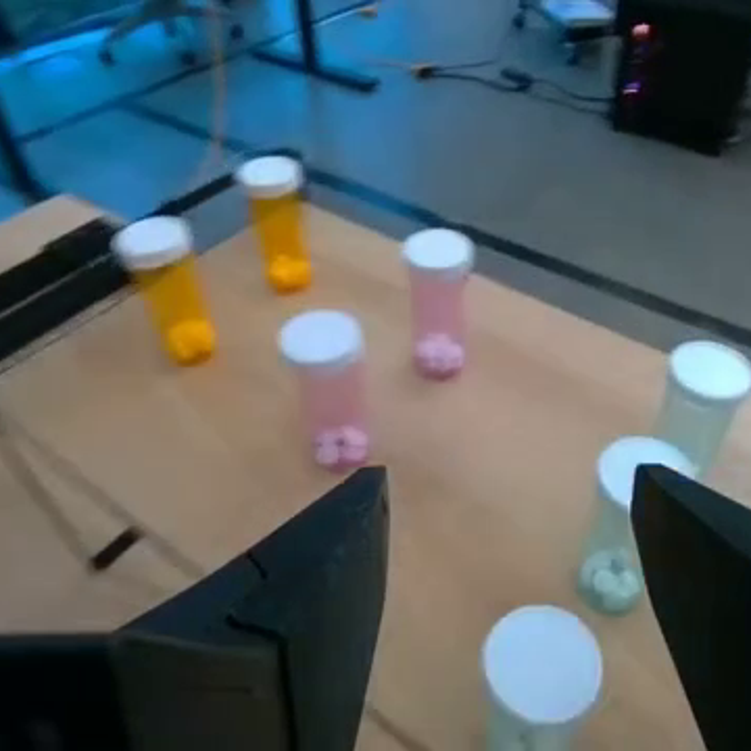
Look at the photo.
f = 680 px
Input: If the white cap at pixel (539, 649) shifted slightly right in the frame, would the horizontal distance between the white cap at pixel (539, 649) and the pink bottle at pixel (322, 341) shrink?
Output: No.
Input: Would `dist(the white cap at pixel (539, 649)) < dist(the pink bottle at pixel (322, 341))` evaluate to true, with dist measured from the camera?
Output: Yes.
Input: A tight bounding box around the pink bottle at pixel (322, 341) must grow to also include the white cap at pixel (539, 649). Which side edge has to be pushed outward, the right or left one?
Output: Right.
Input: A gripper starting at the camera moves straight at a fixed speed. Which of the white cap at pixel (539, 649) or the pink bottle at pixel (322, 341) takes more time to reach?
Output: The pink bottle.
